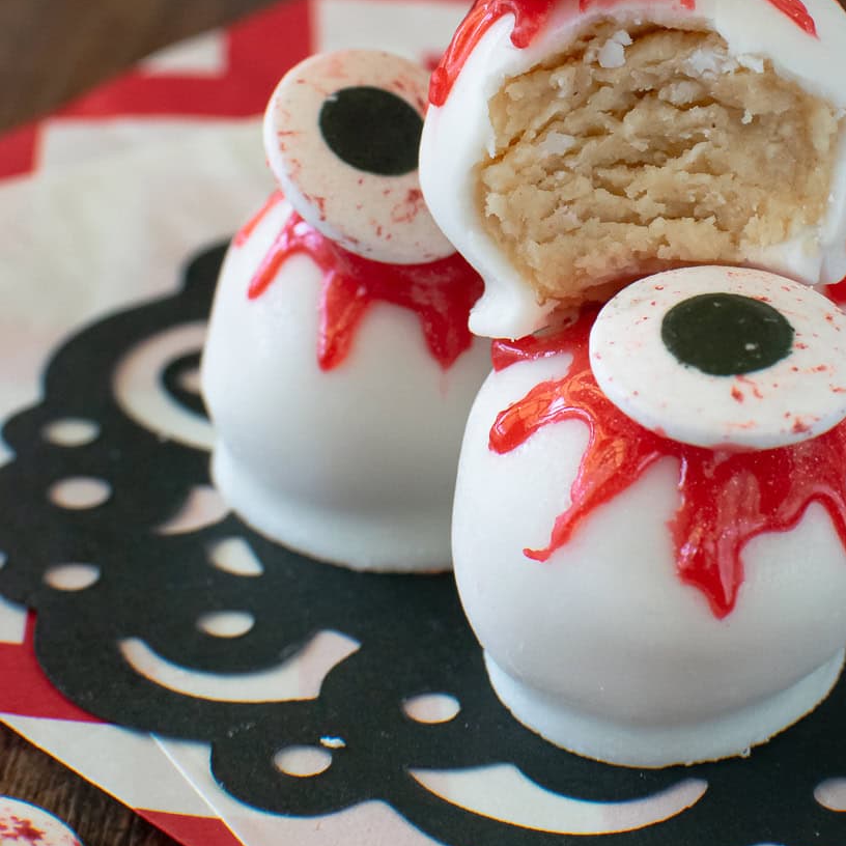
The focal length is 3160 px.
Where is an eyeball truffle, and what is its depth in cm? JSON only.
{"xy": [345, 330], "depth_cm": 27.6}
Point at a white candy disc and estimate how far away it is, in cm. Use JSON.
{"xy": [726, 358], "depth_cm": 24.7}
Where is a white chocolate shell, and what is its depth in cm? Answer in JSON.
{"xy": [623, 5], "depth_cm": 25.1}
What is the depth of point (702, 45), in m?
0.254
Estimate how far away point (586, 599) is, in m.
0.250
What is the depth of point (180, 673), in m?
0.267
